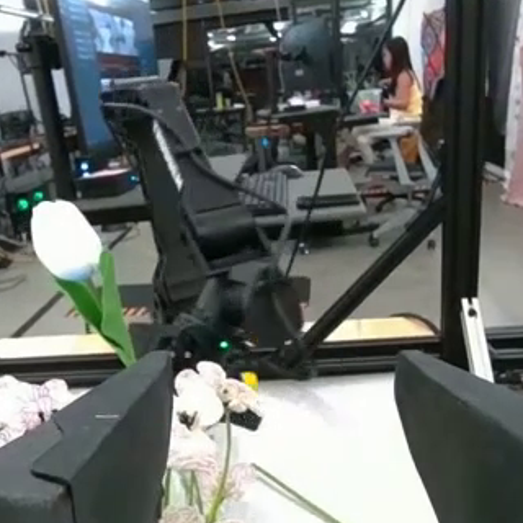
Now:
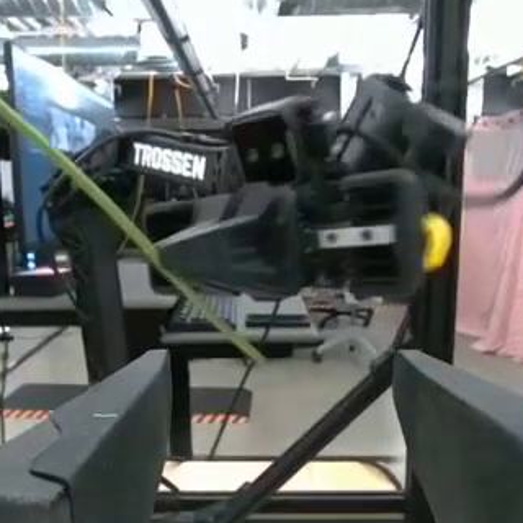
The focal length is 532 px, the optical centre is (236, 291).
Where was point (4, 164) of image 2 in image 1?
[56, 73]
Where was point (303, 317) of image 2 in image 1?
[350, 197]
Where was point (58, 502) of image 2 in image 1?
on the gripper
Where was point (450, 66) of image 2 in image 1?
out of view
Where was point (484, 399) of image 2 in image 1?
on the gripper
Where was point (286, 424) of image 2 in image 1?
hidden
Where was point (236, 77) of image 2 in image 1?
out of view
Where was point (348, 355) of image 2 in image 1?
hidden
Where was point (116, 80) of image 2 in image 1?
out of view
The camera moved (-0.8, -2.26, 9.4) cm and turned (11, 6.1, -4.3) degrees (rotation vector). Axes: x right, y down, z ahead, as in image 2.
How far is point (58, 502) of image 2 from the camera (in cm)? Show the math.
In image 1: it moves with the camera, so can't triangulate
Estimated depth ≈ 5.5 cm
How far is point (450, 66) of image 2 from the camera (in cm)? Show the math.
In image 1: out of view, so can't triangulate
Estimated depth ≈ 51.9 cm
